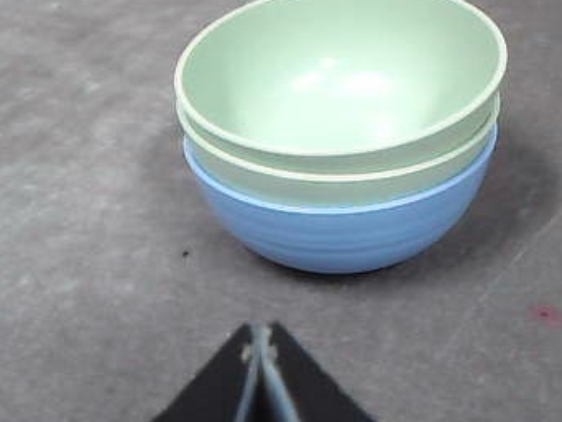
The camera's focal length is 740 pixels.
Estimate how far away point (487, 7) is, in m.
0.55
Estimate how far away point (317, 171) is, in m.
0.27
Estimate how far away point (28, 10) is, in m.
0.65
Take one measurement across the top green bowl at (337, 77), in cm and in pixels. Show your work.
True span ≈ 12.7 cm
Opposite edges: (176, 77), (500, 77)
Span in the image = 500 - 176 = 324 px
